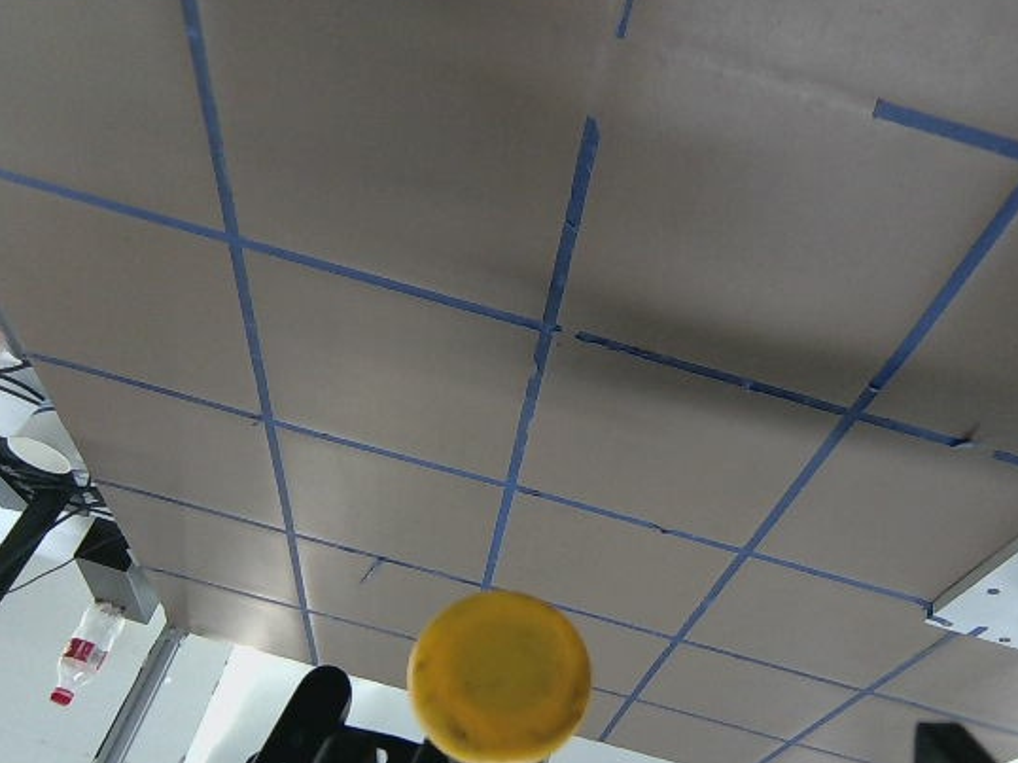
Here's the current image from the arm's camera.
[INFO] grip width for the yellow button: 3.6 centimeters.
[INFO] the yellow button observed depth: 18.3 centimeters.
